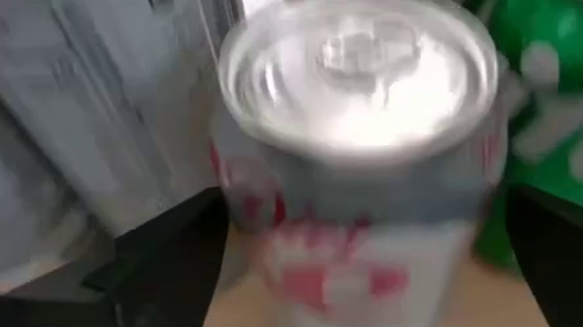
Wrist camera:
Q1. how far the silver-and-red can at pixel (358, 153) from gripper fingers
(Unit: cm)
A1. 4.0 cm

